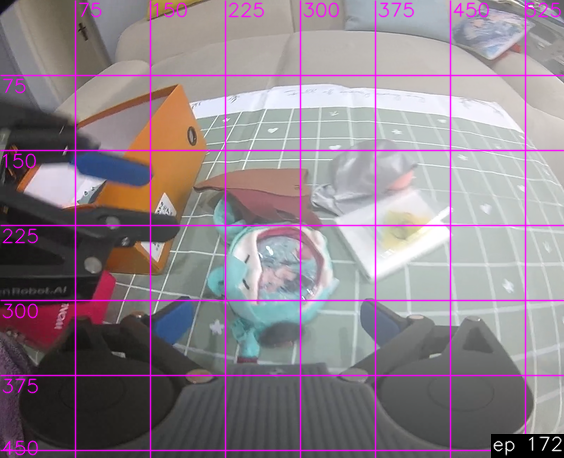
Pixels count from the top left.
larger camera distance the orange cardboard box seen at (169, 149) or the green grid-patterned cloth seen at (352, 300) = the orange cardboard box
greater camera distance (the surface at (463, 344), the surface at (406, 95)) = the surface at (406, 95)
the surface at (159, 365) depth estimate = 0.06 m
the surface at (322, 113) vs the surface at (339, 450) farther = the surface at (322, 113)
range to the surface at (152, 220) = 0.12 m
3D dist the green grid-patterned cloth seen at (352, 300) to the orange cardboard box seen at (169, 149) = 0.24 m
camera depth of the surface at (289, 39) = 0.72 m
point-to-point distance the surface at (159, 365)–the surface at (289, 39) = 0.97 m
